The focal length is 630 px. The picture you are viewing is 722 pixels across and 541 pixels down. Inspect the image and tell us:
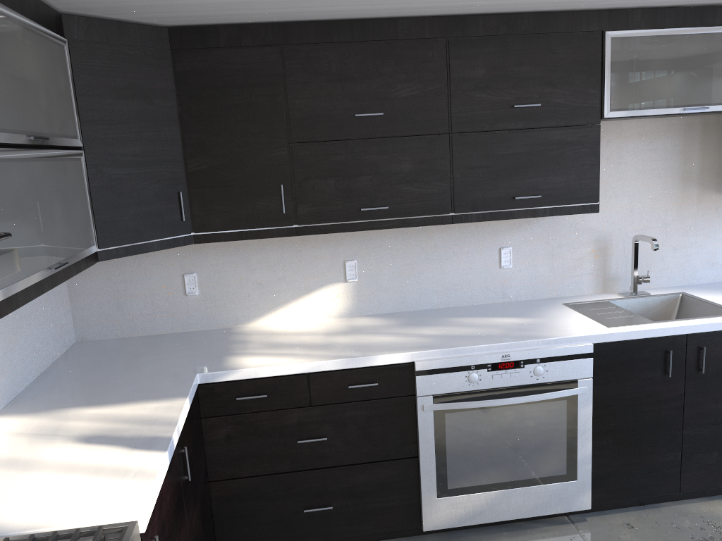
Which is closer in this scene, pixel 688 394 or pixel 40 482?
pixel 40 482

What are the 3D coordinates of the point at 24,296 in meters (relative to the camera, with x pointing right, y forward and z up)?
(-0.92, 1.72, -0.05)

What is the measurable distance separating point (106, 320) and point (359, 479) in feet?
4.85

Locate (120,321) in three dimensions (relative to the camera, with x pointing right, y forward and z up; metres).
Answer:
(-1.20, 3.11, -0.21)

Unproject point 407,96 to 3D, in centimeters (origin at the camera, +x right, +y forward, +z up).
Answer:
(20, 275, 81)

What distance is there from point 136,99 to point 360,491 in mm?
1882

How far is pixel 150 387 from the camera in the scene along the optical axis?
94.9 inches

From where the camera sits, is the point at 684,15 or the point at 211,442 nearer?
the point at 211,442

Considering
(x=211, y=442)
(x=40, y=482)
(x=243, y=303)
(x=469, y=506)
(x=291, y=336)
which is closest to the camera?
(x=40, y=482)

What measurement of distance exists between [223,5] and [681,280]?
2.75 meters

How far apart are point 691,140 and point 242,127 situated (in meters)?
2.34

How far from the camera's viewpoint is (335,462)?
2.68 meters

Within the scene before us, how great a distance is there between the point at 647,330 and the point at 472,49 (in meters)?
1.45

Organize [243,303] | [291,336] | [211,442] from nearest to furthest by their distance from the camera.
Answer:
1. [211,442]
2. [291,336]
3. [243,303]

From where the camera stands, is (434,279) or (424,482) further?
(434,279)

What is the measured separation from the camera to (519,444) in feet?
9.02

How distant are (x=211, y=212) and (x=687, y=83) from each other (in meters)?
2.26

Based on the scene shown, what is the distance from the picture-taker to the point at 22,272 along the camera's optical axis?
1706 mm

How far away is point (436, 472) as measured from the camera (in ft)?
8.93

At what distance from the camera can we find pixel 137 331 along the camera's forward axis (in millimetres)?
3135

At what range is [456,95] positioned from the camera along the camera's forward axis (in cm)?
278

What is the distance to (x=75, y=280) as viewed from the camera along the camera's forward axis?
10.0 ft

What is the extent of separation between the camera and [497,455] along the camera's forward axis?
2744 millimetres
